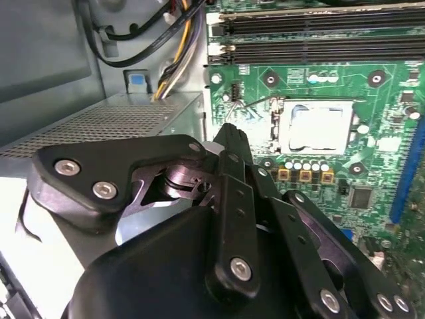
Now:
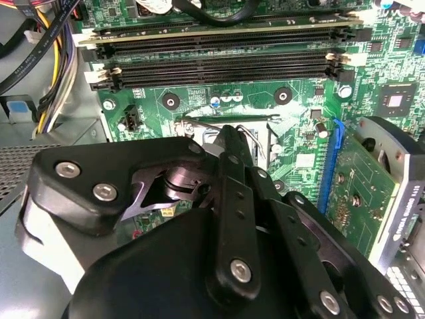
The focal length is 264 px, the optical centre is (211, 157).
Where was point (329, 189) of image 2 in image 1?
[413, 173]
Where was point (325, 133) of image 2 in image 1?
[417, 114]
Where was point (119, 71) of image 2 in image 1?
[234, 48]
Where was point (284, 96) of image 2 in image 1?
[377, 79]
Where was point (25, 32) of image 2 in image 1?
[164, 14]
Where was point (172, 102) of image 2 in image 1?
[272, 80]
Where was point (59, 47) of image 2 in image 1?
[188, 28]
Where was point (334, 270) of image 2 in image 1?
on the gripper
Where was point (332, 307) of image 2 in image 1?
on the gripper
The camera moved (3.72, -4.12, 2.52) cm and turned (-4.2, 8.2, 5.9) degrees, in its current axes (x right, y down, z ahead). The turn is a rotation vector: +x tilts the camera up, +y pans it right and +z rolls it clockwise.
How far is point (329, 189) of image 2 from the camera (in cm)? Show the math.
Same point in image 1: (413, 173)
Lens distortion: small
Without the rotation = (413, 173) rotated by (4.2, -8.2, -5.9) degrees = (358, 136)
Shift in y = 136 − 189 = -53 px
Pixels from centre = 136 − 157 = -21 px
Depth = (focal length × move down − pixels from centre × move ahead) ÷ shift = (264 × (-4.12) − (-21) × 2.52) ÷ (-53) = (-1087.68 − (-52.92)) ÷ (-53) = -1034.76 ÷ (-53) = 19.5 cm
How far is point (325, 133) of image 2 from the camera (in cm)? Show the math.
Same point in image 1: (417, 114)
Lens distortion: small
Without the rotation = (417, 114) rotated by (4.2, -8.2, -5.9) degrees = (359, 81)
Shift in y = 81 − 133 = -52 px
Pixels from centre = 81 − 157 = -76 px
Depth = (focal length × move down − pixels from centre × move ahead) ÷ shift = (264 × (-4.12) − (-76) × 2.52) ÷ (-52) = (-1087.68 − (-191.52)) ÷ (-52) = -896.16 ÷ (-52) = 17.2 cm
